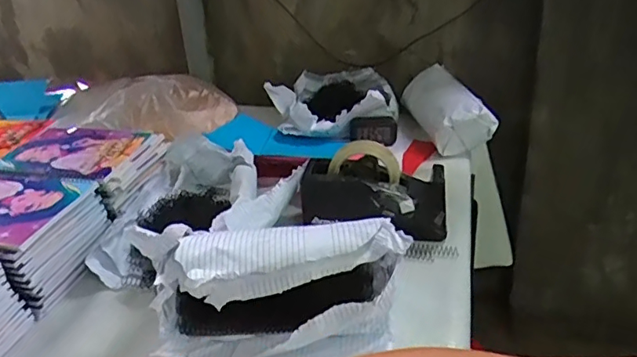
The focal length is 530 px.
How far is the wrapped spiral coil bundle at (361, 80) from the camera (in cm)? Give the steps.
Edges: (274, 106), (396, 99)
Real span ≈ 25.3 cm
Span in pixels = √((396 - 274)² + (106 - 99)²) = 122 px
Distance from the camera = focal length · real span / span in pixels = 530 · 25.3 / 122 = 109.9 cm
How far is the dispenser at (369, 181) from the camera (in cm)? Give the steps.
Edges: (300, 181), (446, 202)
Real span ≈ 20.9 cm
Span in pixels = √((446 - 300)² + (202 - 181)²) = 148 px
Distance from the camera = focal length · real span / span in pixels = 530 · 20.9 / 148 = 74.8 cm
